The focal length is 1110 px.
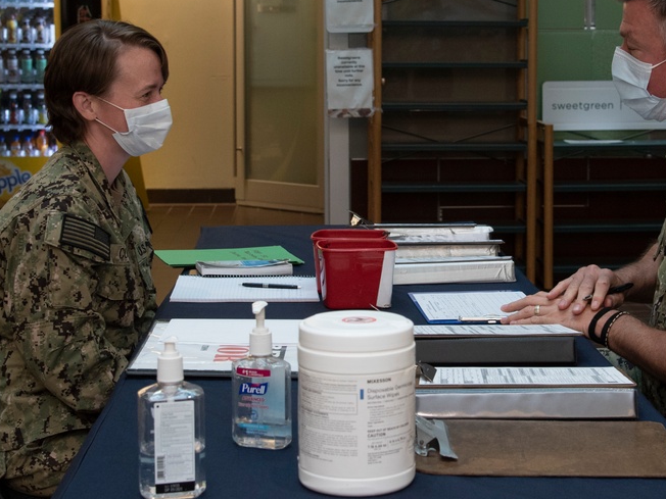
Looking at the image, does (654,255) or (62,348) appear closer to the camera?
(62,348)

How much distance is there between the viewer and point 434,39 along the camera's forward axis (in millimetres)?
7224

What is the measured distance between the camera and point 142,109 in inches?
104

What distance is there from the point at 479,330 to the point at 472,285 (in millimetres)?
781

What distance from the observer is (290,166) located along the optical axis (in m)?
10.6

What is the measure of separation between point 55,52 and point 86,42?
0.09 metres

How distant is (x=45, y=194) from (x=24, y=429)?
0.48m

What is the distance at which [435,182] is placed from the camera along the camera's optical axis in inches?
289

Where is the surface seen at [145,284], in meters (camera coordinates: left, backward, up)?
(0.45, -2.70, -0.08)

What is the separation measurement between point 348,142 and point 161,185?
4.50 meters

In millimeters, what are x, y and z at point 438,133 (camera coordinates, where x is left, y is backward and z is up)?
(-697, -7318, 767)

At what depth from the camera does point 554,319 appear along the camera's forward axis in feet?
7.13

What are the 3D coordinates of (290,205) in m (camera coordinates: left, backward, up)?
(0.40, -10.54, 0.41)

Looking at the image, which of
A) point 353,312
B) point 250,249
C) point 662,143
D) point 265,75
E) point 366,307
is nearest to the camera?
point 353,312

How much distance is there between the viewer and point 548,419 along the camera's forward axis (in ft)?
5.34

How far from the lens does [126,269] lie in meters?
2.44

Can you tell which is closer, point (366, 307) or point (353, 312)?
point (353, 312)

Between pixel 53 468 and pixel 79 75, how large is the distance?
0.92m

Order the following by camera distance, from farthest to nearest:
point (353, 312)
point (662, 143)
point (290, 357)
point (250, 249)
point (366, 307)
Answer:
1. point (662, 143)
2. point (250, 249)
3. point (366, 307)
4. point (290, 357)
5. point (353, 312)

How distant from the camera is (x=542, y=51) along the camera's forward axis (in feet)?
23.8

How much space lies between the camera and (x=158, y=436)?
134cm

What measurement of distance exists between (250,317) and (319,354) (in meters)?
1.08

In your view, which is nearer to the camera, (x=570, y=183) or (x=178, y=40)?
(x=570, y=183)
